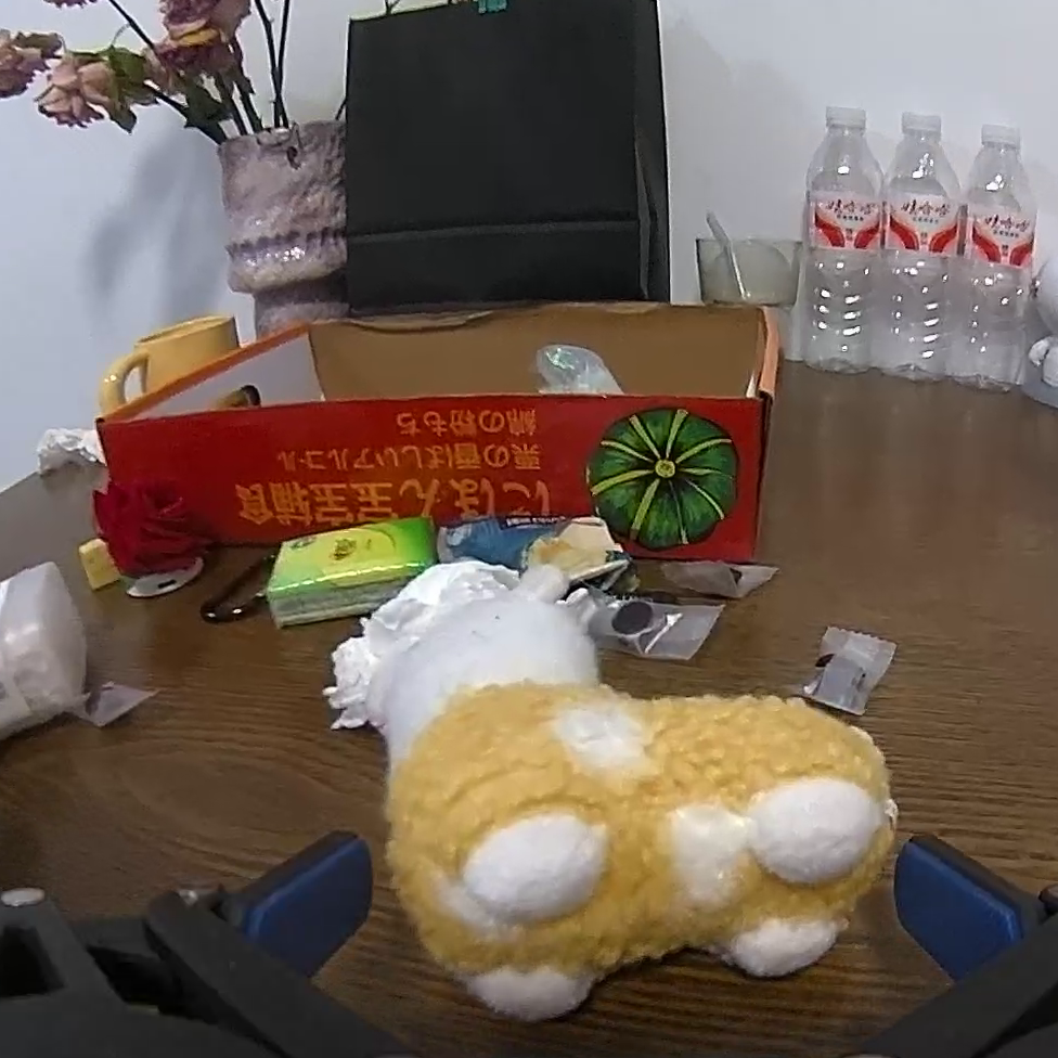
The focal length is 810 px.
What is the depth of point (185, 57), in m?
0.428
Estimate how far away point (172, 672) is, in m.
0.270
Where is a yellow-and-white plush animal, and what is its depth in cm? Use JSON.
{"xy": [577, 828], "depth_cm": 13.4}
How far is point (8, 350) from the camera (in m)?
0.836
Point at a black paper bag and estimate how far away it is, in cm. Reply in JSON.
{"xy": [504, 124], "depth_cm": 51.4}
